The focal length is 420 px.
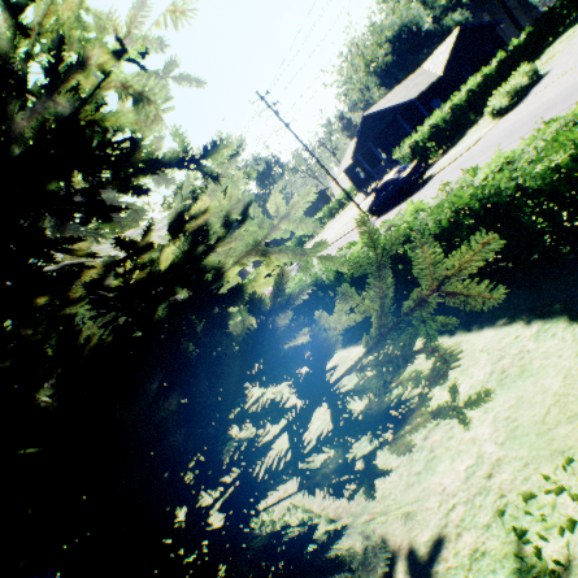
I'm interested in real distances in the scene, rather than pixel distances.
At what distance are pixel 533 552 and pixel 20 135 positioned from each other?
4931 millimetres

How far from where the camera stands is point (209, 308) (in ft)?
16.4

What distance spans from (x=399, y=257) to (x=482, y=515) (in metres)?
5.26

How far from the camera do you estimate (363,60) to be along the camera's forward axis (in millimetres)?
64875

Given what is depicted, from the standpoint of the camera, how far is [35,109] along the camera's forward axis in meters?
2.95

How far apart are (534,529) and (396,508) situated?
1.24 meters

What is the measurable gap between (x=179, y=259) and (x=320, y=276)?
265 inches

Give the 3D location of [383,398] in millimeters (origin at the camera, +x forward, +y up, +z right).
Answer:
(2416, -621, 546)

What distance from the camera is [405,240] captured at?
8.02m

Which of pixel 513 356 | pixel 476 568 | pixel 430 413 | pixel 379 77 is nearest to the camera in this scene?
pixel 430 413

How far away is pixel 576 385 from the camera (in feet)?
13.9

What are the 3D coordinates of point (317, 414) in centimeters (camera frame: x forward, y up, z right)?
(860, -254, 59)

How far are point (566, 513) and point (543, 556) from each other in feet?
1.38

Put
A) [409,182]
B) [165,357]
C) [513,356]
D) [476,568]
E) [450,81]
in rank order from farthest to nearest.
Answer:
1. [450,81]
2. [409,182]
3. [513,356]
4. [165,357]
5. [476,568]

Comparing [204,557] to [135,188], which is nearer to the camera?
[135,188]

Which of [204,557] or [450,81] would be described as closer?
[204,557]

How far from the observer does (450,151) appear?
2670 cm

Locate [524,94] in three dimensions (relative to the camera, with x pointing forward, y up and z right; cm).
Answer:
(2273, 1106, 1332)

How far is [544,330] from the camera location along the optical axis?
5286mm

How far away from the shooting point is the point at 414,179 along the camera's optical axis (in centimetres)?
2342

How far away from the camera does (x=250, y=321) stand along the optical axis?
16.4ft

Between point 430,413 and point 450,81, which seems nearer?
point 430,413

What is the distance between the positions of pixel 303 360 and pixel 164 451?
0.96 meters
